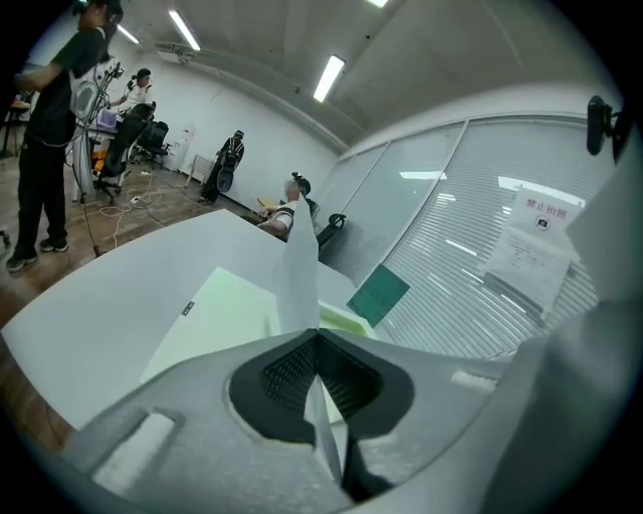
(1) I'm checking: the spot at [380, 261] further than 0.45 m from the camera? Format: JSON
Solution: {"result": true}
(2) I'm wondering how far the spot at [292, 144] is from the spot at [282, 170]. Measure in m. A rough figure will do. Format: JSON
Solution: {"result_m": 0.7}
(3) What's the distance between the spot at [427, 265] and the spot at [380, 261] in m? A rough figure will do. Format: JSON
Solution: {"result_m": 0.3}
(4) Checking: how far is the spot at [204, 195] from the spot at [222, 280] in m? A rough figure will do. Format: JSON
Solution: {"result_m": 3.4}
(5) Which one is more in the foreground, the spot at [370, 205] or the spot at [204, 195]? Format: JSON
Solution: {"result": "spot at [370, 205]"}
